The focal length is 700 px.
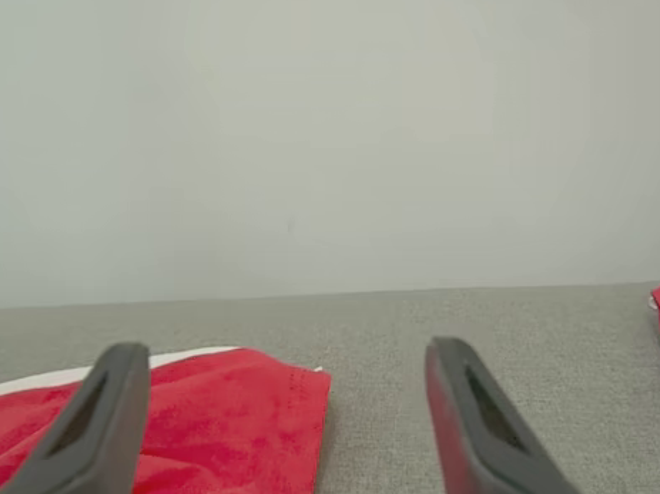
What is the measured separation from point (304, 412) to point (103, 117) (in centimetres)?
44.1

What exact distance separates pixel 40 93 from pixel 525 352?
494 millimetres

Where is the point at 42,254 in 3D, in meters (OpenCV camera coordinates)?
(-0.288, 0.007, 0.692)

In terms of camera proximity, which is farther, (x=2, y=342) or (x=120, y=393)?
(x=2, y=342)

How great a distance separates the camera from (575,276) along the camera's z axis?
0.631 m

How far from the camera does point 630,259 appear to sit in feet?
2.032

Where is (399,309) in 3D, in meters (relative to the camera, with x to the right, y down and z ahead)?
(0.045, 0.040, 0.452)

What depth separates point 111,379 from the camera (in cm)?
9.7

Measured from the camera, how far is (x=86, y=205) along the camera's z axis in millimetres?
671

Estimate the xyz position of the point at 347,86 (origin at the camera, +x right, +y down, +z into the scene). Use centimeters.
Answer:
(1.4, -13.4, 60.7)

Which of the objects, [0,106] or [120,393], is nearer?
[120,393]

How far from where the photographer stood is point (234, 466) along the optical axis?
28.8 cm

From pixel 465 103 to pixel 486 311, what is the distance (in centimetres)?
22.5

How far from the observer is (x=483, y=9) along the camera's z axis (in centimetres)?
57.7

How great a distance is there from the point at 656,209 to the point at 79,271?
53.8cm

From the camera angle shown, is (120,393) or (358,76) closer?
(120,393)

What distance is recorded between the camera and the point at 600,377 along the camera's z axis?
348 millimetres

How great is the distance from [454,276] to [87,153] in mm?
357

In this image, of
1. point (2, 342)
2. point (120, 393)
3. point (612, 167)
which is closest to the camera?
point (120, 393)

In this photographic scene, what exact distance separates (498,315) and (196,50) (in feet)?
1.158

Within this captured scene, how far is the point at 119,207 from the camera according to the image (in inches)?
26.24

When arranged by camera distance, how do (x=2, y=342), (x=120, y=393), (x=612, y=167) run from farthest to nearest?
(x=612, y=167) > (x=2, y=342) > (x=120, y=393)

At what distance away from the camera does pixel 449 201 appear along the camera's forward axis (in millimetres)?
625
